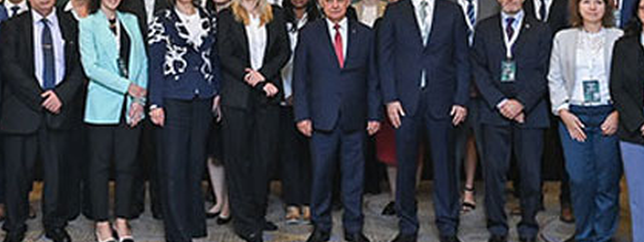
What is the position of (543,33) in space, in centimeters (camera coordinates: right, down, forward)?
(110, -44, 382)

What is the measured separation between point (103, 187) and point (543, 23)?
2.41m

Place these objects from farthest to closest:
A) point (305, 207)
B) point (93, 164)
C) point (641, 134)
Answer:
1. point (305, 207)
2. point (93, 164)
3. point (641, 134)

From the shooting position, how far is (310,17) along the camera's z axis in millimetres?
4628

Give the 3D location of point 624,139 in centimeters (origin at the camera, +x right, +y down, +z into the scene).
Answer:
(131, 8, 338)

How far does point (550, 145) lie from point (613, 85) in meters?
2.56

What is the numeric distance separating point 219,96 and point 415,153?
1.07 meters

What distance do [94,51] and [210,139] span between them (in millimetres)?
1097

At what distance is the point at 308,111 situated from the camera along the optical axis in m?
3.94

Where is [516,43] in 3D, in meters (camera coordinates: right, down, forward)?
(0.97, -0.39, 3.81)

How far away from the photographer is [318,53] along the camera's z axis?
12.7 feet

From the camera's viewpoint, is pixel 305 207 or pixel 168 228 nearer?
pixel 168 228

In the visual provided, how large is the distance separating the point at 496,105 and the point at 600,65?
513mm

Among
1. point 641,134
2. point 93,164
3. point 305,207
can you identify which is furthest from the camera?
point 305,207

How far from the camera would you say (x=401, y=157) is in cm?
393

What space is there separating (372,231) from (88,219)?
1.72 m

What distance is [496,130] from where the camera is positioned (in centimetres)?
385

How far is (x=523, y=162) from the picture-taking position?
12.7ft

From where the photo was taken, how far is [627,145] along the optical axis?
3365 millimetres

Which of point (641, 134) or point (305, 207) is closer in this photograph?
point (641, 134)

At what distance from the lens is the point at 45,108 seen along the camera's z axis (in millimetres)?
3794

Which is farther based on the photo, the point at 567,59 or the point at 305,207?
the point at 305,207

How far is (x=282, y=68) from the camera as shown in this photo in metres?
4.12
